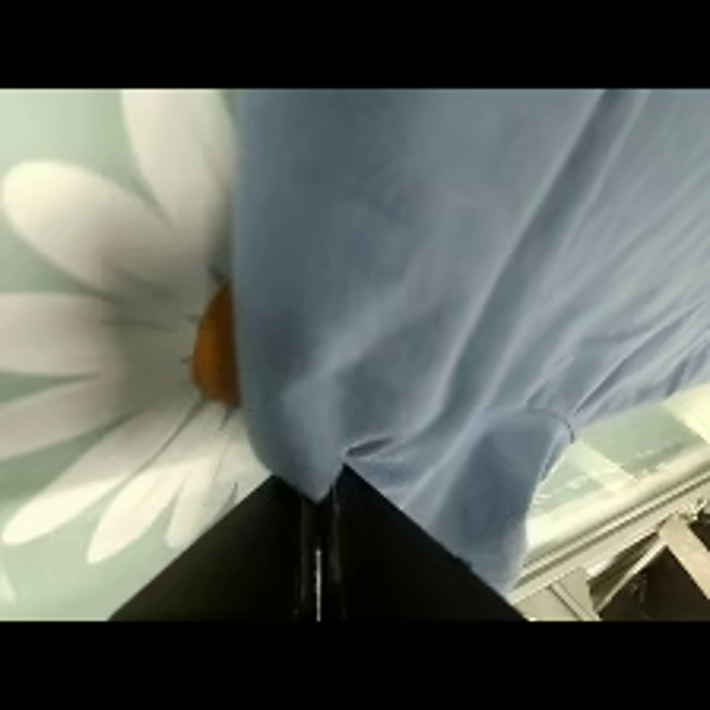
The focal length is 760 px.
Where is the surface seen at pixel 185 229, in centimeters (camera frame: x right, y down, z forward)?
(-2.2, -2.1, 11.5)

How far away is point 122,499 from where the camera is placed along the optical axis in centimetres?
15.0

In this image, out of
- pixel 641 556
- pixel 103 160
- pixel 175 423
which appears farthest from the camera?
pixel 641 556

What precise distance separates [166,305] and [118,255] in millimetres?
14

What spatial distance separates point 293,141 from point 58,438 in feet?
0.207

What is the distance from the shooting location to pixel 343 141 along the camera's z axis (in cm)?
12.1

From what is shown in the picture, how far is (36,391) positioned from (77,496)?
0.099 ft

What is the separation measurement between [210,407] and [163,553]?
4.5 cm

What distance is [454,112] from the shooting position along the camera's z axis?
0.130 metres

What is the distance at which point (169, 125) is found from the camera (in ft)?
0.334

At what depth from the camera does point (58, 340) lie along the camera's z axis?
11.5 centimetres

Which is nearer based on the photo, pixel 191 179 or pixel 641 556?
pixel 191 179

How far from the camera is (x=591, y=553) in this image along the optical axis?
0.446 m

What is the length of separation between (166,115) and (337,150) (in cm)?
3.1

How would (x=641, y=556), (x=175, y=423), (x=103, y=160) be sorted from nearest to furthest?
(x=103, y=160)
(x=175, y=423)
(x=641, y=556)

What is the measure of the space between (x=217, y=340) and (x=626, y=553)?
0.520 metres

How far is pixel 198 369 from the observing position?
0.452 ft

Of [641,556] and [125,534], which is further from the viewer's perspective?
[641,556]

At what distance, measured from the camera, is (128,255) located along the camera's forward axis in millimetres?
112

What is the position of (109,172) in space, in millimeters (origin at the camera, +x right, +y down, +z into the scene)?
(-30, -26, 102)

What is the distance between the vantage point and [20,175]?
0.310 feet

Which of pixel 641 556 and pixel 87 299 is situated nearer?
pixel 87 299

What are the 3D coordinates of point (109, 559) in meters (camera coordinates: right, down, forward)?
(-0.047, 0.041, 0.162)
